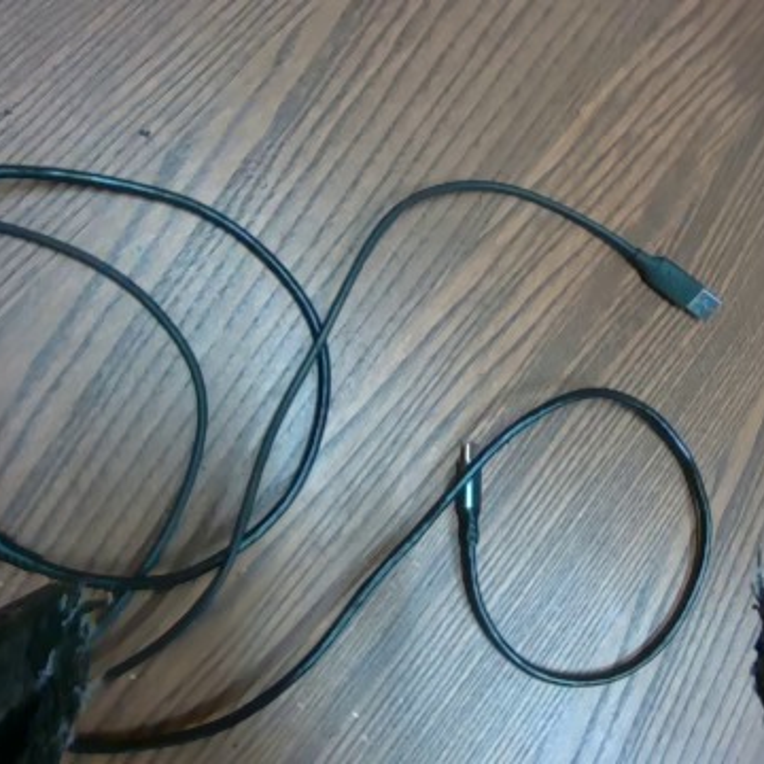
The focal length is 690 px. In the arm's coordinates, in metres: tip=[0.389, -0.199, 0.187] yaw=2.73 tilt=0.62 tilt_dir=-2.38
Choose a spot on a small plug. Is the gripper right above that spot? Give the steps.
Small plug: pixel (669, 279)
Going straight down, the gripper lands at: (301, 513)
Gap right in the picture ≈ 0.170 m
Gap up in the picture ≈ 0.109 m
Picture right, in the arm's axes = (cos(yaw), sin(yaw)) = (cos(2.73), sin(2.73)) = (-0.916, 0.400)
Picture up, in the arm's axes = (-sin(yaw), cos(yaw)) = (-0.400, -0.916)
Move = gap right * picture right + gap up * picture up = 0.170 * (-0.916, 0.400) + 0.109 * (-0.400, -0.916) = (-0.199, -0.032) m
Goal = tip + move = (0.389, -0.199) + (-0.199, -0.032) = (0.190, -0.231) m
Length of the move = sqrt((-0.199)^2 + (-0.032)^2) = 0.202 m
Lined up (within 0.02 m)? 0.202 >= 0.02, so no
